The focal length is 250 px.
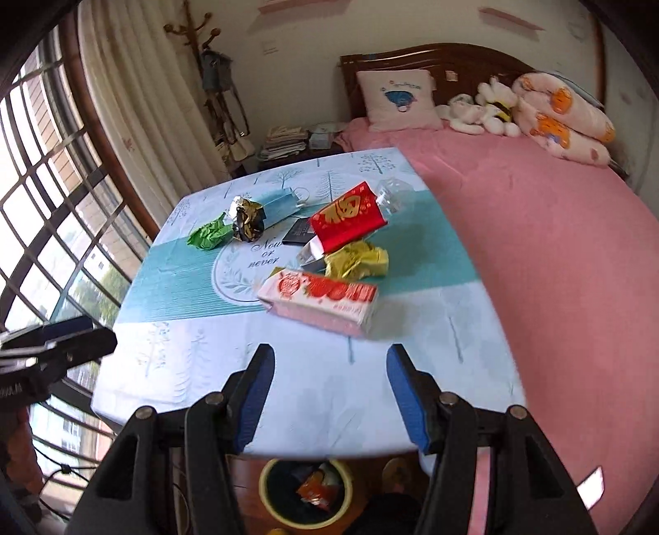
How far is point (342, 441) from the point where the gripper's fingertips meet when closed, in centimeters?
14.2

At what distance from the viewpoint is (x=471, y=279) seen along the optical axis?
0.971 ft

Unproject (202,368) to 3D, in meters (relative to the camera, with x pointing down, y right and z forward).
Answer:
(0.112, -0.170, 0.287)

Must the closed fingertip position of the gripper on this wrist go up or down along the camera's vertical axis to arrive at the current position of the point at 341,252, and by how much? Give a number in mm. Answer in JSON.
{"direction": "up", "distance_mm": 73}

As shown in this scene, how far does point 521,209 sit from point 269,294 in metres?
0.721

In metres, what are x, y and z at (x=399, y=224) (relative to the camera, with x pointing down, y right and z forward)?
(-0.095, 0.110, 0.387)

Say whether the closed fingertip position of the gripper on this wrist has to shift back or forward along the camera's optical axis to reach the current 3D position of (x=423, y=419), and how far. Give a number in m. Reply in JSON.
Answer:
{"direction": "back", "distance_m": 0.061}

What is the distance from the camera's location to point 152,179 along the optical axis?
0.669 m

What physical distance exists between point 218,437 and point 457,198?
74.0 centimetres

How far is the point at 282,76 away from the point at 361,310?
57.75 inches

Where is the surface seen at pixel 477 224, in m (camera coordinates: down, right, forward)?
(-0.149, 0.368, 0.545)

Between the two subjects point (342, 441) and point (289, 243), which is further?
point (289, 243)

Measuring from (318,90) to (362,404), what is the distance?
153.2 cm

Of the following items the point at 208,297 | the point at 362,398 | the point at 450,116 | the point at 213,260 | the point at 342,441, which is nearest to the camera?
the point at 342,441

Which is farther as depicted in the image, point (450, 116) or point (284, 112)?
point (284, 112)

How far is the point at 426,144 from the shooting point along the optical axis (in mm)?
873

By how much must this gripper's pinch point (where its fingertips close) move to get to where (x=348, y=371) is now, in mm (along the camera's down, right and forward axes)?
(57, 18, 127)

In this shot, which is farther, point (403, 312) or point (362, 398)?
point (403, 312)

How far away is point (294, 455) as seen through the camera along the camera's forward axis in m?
0.209

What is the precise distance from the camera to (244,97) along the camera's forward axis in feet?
3.620

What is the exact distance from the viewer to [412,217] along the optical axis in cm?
39.3

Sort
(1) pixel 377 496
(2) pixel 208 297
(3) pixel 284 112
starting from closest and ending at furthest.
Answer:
(2) pixel 208 297, (1) pixel 377 496, (3) pixel 284 112

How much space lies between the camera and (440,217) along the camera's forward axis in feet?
1.258

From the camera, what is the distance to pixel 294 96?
1.148m

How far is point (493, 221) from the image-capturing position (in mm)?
544

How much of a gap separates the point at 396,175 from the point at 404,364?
488mm
